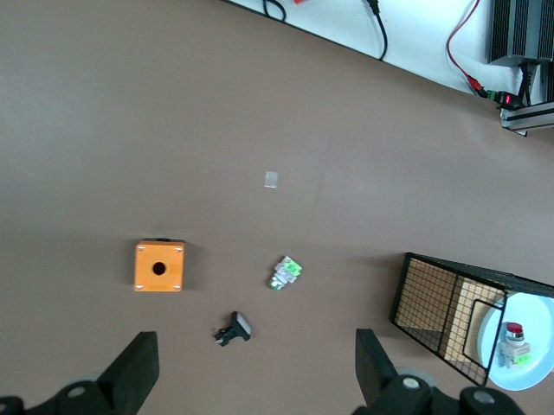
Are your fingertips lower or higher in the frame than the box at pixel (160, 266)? lower
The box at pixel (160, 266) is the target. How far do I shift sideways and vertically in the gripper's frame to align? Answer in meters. left: 0.186, down: 0.062
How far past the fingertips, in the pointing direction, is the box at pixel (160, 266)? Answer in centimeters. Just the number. 37.9
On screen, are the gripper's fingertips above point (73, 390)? yes
